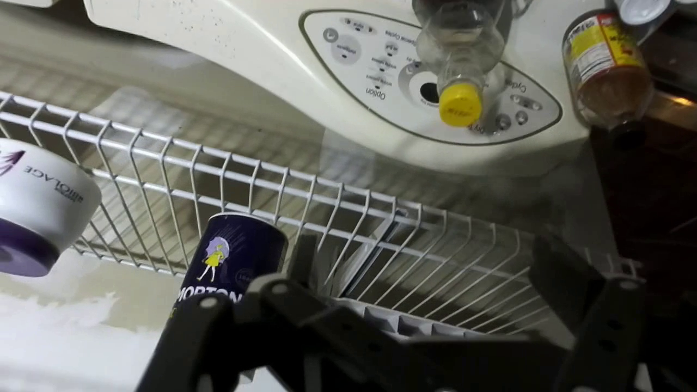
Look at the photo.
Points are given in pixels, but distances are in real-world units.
need distance the point at (x=396, y=99) to the point at (x=74, y=285)
=> My estimate is 512 millimeters.
Give me the range from the camera to the point at (x=396, y=99).
=> Its depth is about 489 millimeters.
What's the distance to the point at (x=138, y=317) from the camera position?
=> Depth: 559 millimeters.
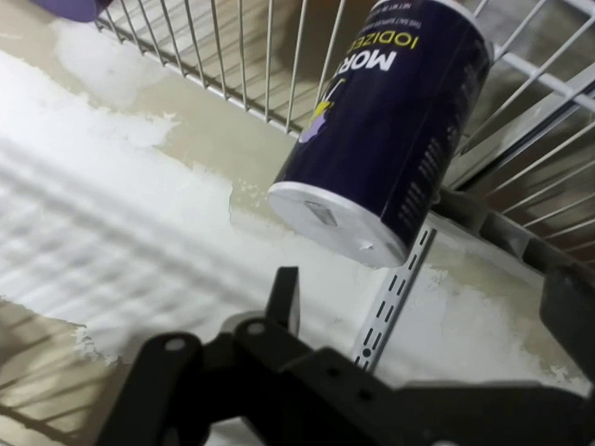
need distance the point at (x=162, y=368) to the point at (x=118, y=168)
=> My estimate is 449 millimeters.
Give me the range from the camera to the point at (x=111, y=110).
=> Its depth is about 527 millimeters.
What's the distance to the point at (x=132, y=218) from the camera position?
=> Depth: 492 millimeters.
